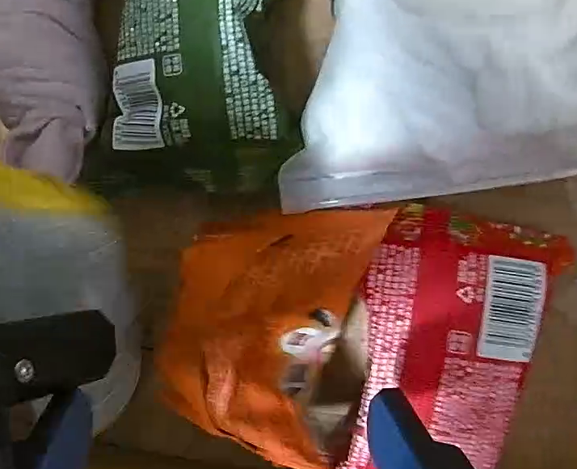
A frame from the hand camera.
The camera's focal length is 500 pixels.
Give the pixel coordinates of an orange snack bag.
[256, 332]
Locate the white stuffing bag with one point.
[466, 25]
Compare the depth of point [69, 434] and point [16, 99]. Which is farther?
Point [16, 99].
